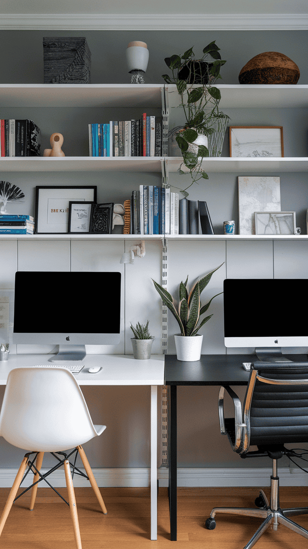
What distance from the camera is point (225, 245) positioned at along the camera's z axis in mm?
2631

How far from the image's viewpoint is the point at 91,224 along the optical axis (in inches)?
99.3

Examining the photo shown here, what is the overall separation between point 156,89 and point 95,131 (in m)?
0.41

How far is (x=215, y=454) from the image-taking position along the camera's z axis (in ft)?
8.45

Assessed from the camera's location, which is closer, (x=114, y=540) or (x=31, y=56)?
(x=114, y=540)

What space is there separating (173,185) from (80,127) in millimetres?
666

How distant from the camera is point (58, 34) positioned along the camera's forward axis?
2.69 meters

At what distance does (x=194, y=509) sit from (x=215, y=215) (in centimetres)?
168

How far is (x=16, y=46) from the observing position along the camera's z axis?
105 inches

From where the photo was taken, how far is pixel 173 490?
77.6 inches

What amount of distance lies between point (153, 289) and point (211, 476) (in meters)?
1.18

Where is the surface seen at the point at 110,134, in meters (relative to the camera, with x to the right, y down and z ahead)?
(-0.24, -0.79, 2.44)

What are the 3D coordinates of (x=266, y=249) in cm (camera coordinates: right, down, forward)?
(69, -15, 263)

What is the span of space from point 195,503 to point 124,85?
2335mm

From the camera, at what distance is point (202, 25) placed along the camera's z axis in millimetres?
2656

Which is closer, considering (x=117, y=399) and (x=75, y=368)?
(x=75, y=368)

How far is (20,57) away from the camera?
2671 millimetres

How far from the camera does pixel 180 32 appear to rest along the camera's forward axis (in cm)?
267

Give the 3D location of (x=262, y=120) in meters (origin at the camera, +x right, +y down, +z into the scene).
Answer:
(0.66, -0.94, 2.64)

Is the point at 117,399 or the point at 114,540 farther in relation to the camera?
the point at 117,399

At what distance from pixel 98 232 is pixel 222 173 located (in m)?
0.83
